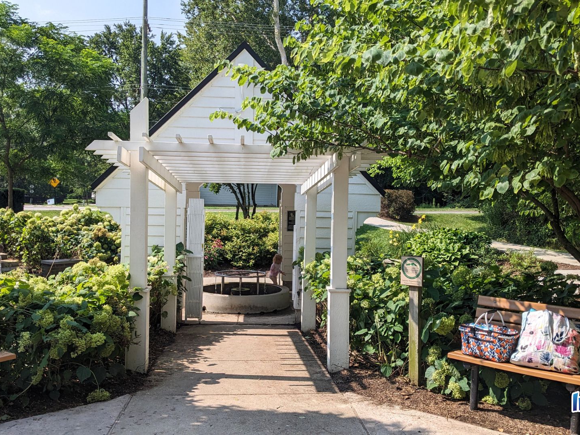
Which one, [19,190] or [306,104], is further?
[19,190]

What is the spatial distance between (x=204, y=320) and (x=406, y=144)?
586 centimetres

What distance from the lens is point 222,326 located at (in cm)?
879

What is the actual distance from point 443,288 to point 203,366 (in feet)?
9.47

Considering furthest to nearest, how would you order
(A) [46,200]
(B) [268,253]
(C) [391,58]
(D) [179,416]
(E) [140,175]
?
(A) [46,200] > (B) [268,253] > (E) [140,175] > (D) [179,416] > (C) [391,58]

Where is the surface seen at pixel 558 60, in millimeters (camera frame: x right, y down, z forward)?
(1443, -845, 2709)

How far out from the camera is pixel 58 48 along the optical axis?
20.3m

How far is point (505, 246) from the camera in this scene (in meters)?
17.3

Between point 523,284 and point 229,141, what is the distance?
588 centimetres

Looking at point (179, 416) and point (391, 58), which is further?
point (179, 416)

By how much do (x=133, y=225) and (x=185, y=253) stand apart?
357cm

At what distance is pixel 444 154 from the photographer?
4491 mm

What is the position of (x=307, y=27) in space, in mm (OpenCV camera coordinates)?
(151, -1662, 4482)

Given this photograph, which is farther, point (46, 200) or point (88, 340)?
point (46, 200)

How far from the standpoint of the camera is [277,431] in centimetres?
395

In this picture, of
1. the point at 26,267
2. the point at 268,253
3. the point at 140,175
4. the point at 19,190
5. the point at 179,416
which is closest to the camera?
the point at 179,416

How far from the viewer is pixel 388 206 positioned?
26.1m

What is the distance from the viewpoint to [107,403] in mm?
4550

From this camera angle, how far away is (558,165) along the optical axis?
3.17 meters

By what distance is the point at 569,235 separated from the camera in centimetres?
1244

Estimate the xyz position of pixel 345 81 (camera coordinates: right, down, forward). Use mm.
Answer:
(553, -1349, 5045)

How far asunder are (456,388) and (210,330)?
4.80 m

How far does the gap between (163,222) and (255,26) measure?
18.4 metres
